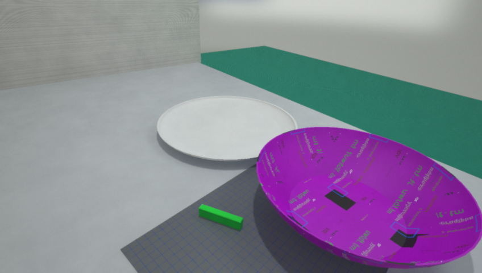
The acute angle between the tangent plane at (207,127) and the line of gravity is 90°.
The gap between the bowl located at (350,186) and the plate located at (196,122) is 1.3 in.
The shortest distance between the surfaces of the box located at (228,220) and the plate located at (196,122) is 3.6 in.
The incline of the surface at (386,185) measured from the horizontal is 45°.
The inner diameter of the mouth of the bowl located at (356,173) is 9.3 in.
